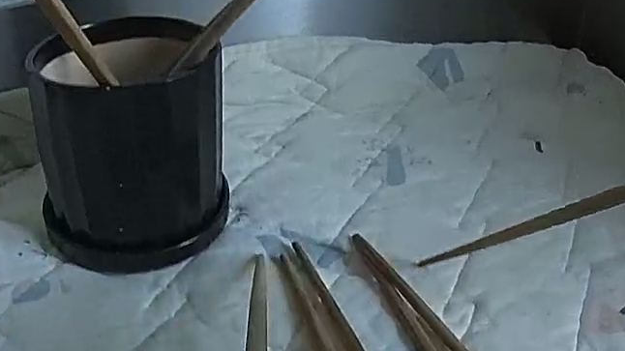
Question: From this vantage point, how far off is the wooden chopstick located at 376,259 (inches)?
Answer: 12.7 inches from the camera.

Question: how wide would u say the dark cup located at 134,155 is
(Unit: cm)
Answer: That'd be about 9.6 centimeters.

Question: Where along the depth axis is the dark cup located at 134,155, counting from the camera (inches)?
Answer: Estimated at 11.1 inches.

